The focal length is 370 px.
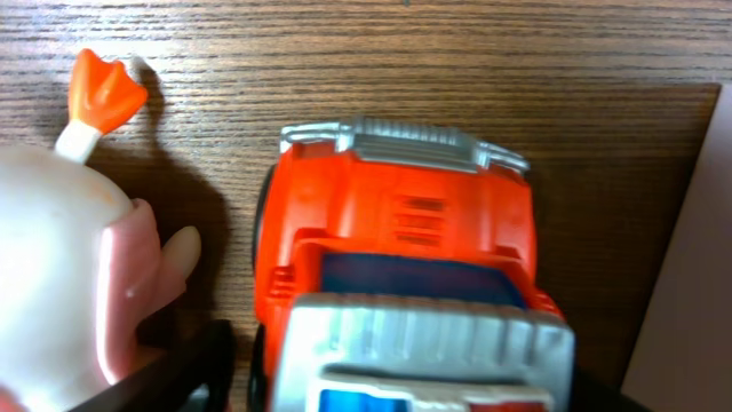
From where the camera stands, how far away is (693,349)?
4.14 inches

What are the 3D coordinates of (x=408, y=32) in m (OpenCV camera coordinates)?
(0.011, -0.046, 0.099)

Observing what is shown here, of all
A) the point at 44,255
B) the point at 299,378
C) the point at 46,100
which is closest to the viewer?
the point at 299,378

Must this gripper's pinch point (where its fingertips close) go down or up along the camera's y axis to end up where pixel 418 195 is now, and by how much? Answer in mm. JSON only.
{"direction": "up", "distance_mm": 36}

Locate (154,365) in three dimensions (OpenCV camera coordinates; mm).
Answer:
(-39, 29, 68)

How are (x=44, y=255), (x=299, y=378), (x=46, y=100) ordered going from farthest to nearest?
(x=46, y=100)
(x=44, y=255)
(x=299, y=378)

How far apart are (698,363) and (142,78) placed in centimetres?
17.2

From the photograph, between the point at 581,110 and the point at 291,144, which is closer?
the point at 291,144

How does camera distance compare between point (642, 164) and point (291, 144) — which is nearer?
point (291, 144)

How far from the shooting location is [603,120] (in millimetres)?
107

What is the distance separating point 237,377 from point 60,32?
11.2 centimetres

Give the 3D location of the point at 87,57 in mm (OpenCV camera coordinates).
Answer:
(-64, -34, 84)

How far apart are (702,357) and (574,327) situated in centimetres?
3.2

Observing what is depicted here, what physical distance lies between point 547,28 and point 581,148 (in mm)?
35

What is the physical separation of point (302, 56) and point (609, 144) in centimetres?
9.2

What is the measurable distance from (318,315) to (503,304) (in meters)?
0.03

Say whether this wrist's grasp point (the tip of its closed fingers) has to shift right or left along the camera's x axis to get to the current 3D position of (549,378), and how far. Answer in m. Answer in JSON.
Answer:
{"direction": "right", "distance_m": 0.026}

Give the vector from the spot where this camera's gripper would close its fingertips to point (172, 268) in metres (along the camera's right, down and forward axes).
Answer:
(-0.051, -0.017, 0.003)

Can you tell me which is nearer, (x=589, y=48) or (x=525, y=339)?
(x=525, y=339)

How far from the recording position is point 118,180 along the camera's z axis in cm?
10.5

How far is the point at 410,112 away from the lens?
0.341ft

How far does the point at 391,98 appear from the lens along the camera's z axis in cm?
10.3

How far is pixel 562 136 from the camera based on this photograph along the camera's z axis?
4.23 inches

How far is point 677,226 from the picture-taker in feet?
0.38

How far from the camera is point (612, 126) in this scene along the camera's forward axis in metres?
0.11

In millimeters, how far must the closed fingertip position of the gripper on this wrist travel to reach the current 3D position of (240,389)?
59

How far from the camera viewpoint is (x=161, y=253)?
0.10 meters
